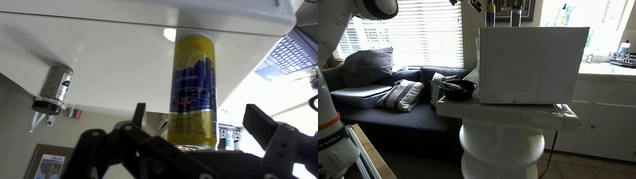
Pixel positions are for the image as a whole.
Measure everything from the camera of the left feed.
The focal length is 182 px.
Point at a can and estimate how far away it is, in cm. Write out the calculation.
Pixel: (193, 87)
Endpoints: (170, 92), (216, 93)
Span in the image = √((216 − 170)² + (93 − 92)²) = 46 px
True span ≈ 5.5 cm
Depth = focal length × true span / span in the image = 182 × 5.5 / 46 = 21.8 cm
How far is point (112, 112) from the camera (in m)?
2.333
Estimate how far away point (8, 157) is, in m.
1.987
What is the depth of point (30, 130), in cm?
196.6
